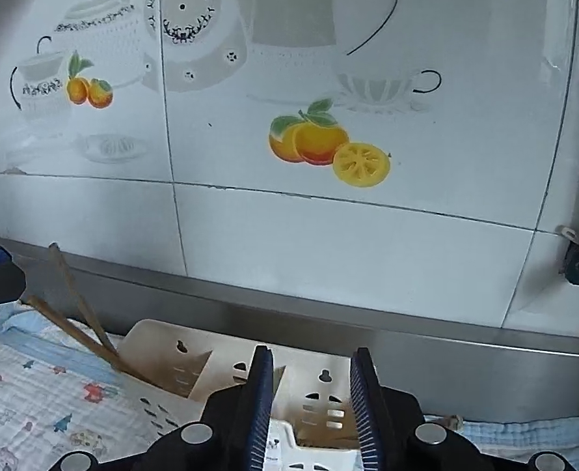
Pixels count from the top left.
what's the real distance point (380,259) to point (419,331)
1. 0.04 metres
2. 0.27 metres
3. 0.08 metres
4. 0.14 metres
3.

Calculate the distance from point (470,362) to point (222,145).
1. 1.65 metres
2. 0.94 metres
3. 0.30 metres
4. 0.53 metres
3.

Estimate the true distance between point (419,375) and point (208,141).
1. 0.16 metres
2. 0.30 metres
3. 0.54 metres
4. 0.97 metres
2.

i need the depth for point (419,375)
1. 0.25 metres
2. 0.36 metres
3. 0.17 metres
2.

please estimate depth for point (222,145)
1. 0.17 metres
2. 0.34 metres
2.

Please report the distance between the lens and point (419,331).
1. 0.20 metres
2. 0.61 metres
3. 0.35 metres
4. 1.06 metres
3.

At what distance from the camera does point (208,141) appear?
1. 0.67 metres
2. 2.57 metres
3. 1.31 metres
4. 0.34 metres
4.

